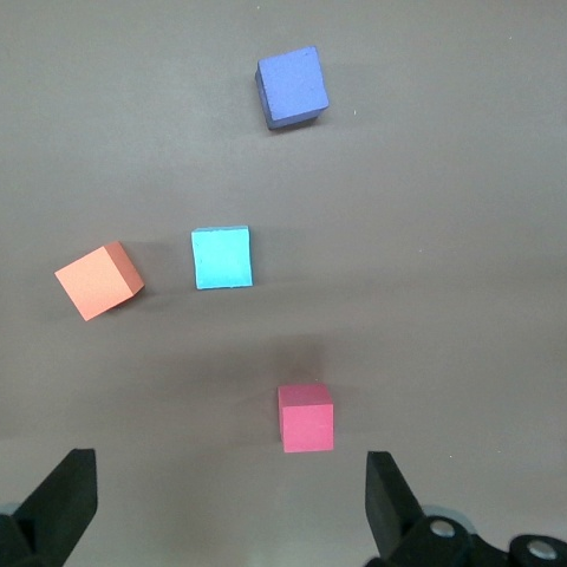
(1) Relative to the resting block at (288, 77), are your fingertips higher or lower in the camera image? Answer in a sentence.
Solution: In the camera image, the fingertips appear lower than the resting block at (288, 77).
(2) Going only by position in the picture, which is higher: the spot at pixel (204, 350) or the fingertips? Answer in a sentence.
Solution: In the picture, the spot at pixel (204, 350) appears higher than the fingertips.
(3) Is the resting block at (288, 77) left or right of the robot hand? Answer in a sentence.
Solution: Measured against the claw, the resting block at (288, 77) lies right.
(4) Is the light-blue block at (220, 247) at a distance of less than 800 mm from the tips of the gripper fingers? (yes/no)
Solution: Yes.
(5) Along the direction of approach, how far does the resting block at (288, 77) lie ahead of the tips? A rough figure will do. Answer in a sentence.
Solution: Moving straight along its axis, the tool tip reaches the level of the resting block at (288, 77) after 30 cm.
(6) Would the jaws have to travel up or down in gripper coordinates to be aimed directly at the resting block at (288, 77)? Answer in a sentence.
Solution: To aim directly at the resting block at (288, 77), the end effector must shift, in its own frame, up.
